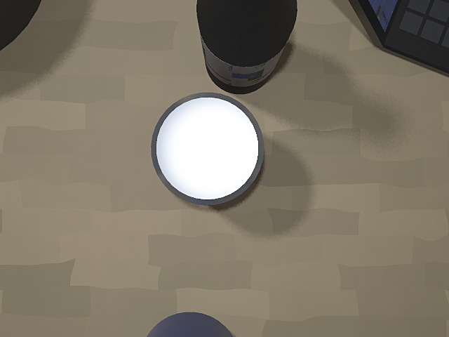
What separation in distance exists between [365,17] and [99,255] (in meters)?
0.289

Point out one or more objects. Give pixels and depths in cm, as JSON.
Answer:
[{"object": "can", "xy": [207, 148], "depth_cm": 33.4}]

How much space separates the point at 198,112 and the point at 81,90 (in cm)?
15.6

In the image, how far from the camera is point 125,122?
1.458 feet

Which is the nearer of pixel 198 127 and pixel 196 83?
pixel 198 127

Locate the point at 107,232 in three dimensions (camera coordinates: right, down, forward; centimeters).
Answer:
(-10.0, 5.5, 44.3)

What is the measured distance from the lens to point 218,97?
335 millimetres

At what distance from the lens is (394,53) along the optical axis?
43.9 centimetres

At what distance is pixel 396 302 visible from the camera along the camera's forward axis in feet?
1.453

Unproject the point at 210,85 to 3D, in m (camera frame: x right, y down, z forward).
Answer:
(-0.012, -0.071, 0.445)

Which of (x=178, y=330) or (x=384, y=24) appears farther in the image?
(x=384, y=24)

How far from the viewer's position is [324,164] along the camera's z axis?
44.4cm

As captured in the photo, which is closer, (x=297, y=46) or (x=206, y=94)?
(x=206, y=94)

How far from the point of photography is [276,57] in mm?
341

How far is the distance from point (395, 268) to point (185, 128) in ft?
0.761

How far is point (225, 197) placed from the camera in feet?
1.098

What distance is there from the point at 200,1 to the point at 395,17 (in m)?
0.209

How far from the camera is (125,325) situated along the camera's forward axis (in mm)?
443
